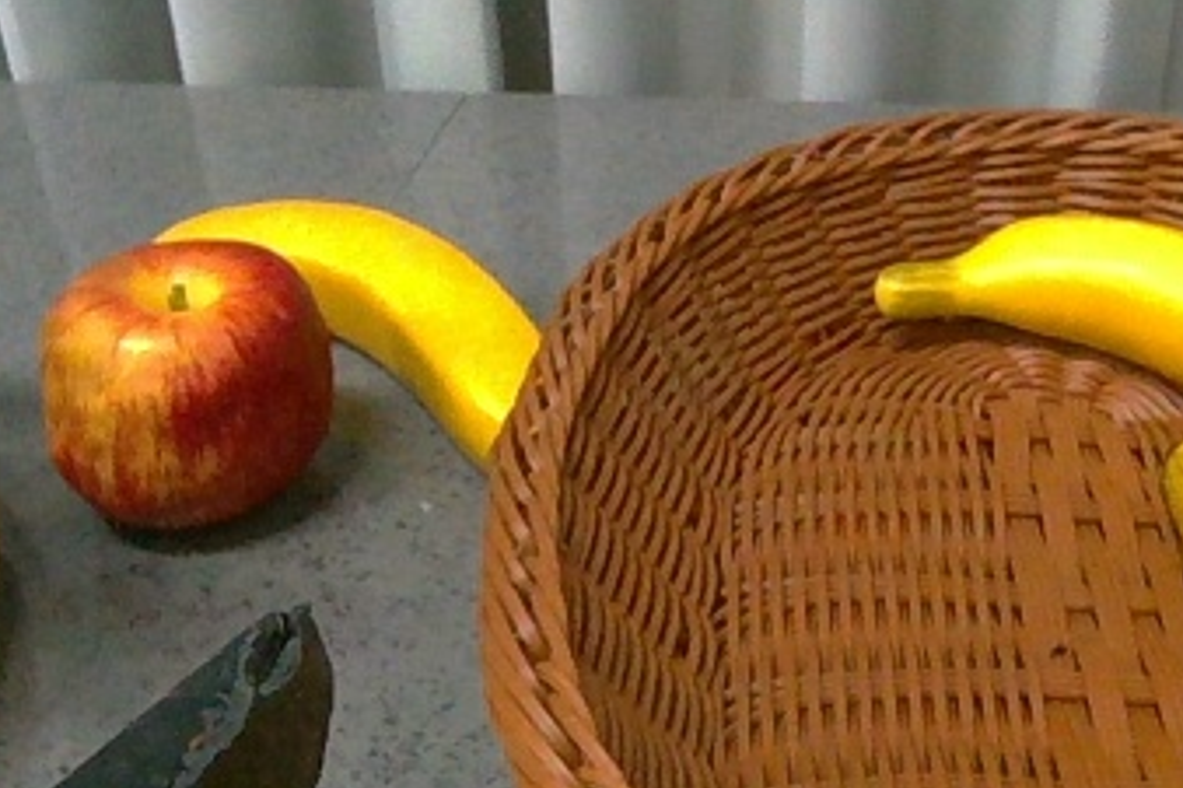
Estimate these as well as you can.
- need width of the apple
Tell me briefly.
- Roughly 2.7 inches.
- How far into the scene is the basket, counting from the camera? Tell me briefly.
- Roughly 11.1 inches.
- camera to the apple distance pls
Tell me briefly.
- 13.1 inches from the camera.
